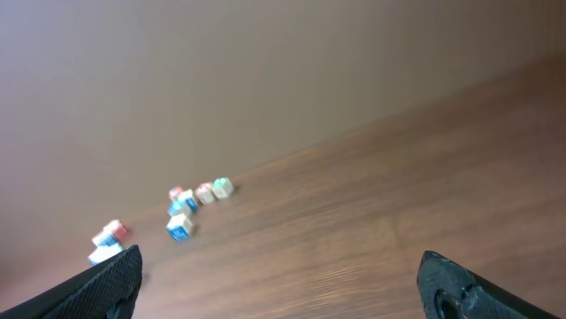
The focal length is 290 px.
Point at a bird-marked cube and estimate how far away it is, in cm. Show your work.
Position in the image: (179, 225)
Endpoints: (166, 227), (192, 227)
Span in pixels = 192 - 166 = 26 px
Actual span ~ 4.4 cm
Distance from the camera = focal length * actual span / span in pixels = 290 * 4.4 / 26 = 49.1 cm
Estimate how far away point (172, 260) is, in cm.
47.1
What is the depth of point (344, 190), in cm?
44.9
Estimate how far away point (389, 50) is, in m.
0.557
